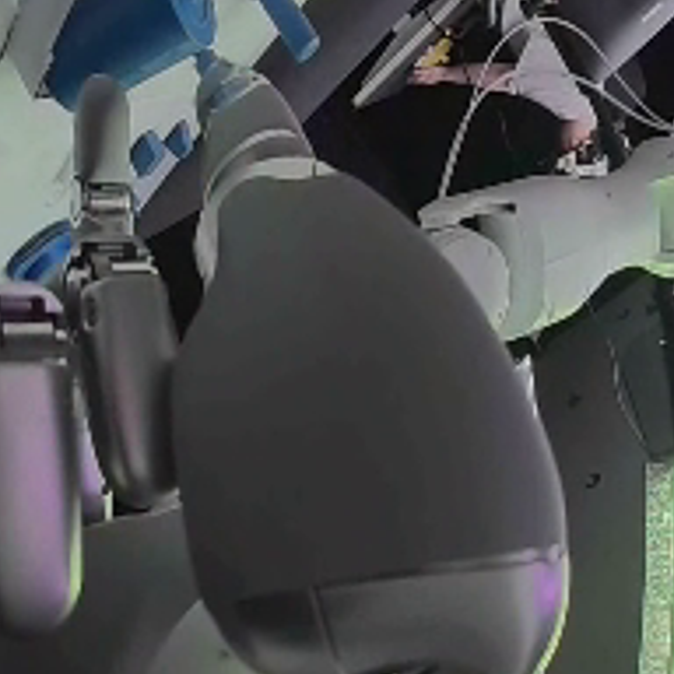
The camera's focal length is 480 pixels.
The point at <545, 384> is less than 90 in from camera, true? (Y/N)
N

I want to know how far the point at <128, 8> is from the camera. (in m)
0.12 m

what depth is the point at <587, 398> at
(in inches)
106 in

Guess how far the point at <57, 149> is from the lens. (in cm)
21 cm

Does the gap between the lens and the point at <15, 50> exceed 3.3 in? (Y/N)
Y

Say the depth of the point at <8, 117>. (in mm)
153 mm

